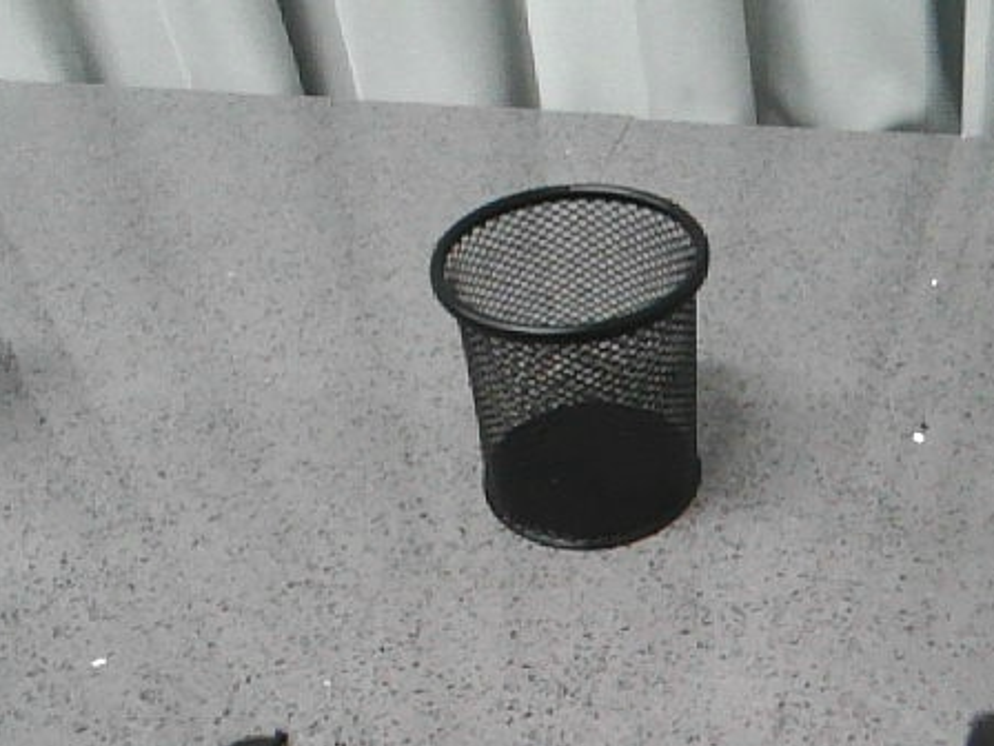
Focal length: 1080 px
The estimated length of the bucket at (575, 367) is 0.124 m.
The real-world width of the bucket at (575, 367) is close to 0.076 m.
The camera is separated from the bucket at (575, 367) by 0.328 m.
